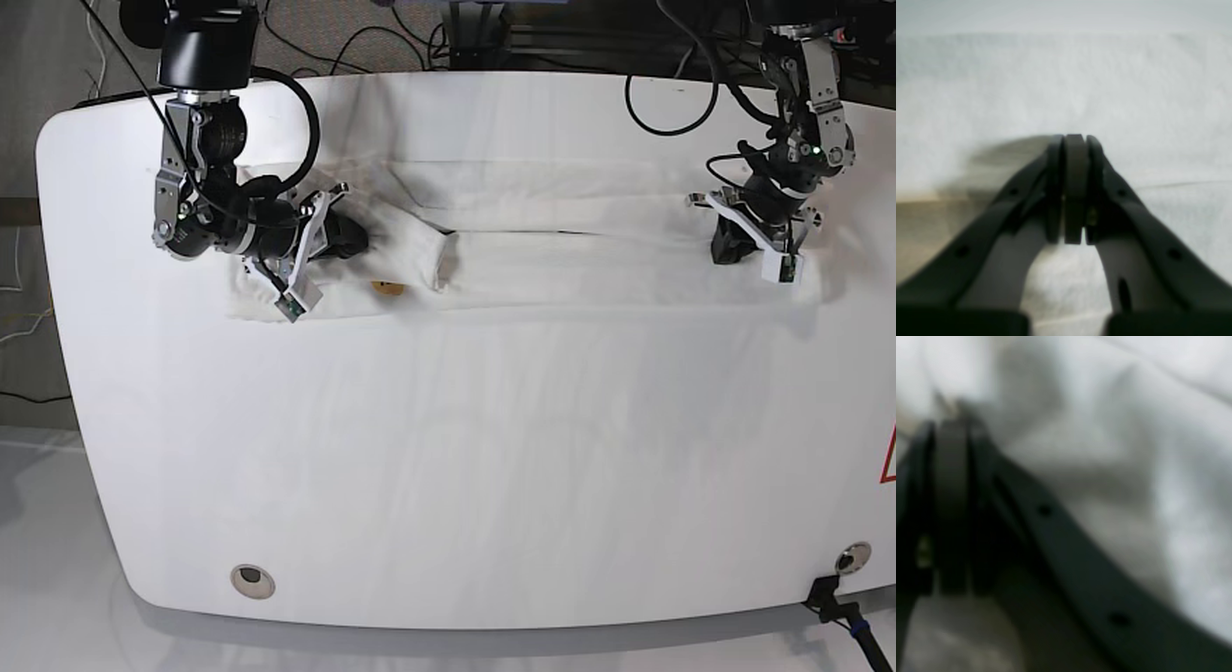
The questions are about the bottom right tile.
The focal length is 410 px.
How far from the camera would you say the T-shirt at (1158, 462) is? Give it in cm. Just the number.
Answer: 11.1
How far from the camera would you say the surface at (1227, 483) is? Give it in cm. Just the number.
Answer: 11.0
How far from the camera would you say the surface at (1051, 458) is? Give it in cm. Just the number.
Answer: 11.6
